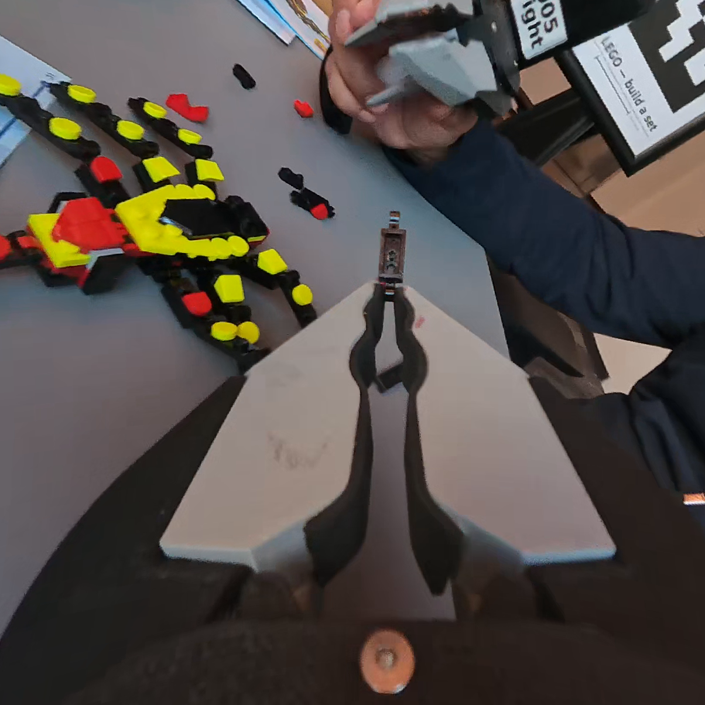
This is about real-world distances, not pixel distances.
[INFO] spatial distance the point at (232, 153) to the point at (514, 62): 191 millimetres
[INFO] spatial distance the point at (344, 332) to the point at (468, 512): 52 millimetres
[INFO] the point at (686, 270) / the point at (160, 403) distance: 474 millimetres
